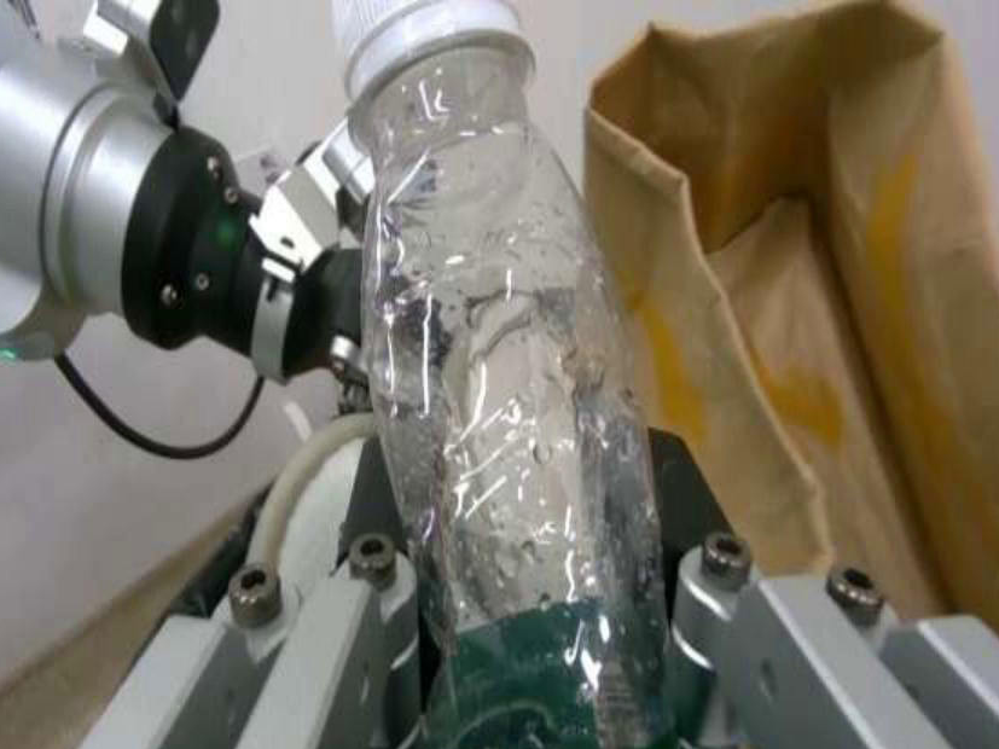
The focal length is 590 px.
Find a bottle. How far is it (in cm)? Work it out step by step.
Pixel: (515, 439)
Opposite edges: (379, 419), (633, 393)
Size in the image = √((633 − 379)² + (419 − 393)²) = 255 px
Actual size ≈ 4.4 cm
Distance = focal length × actual size / size in the image = 590 × 4.4 / 255 = 10.2 cm
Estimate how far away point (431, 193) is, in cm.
10.9
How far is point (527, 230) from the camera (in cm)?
10.6
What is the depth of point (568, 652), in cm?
8.6
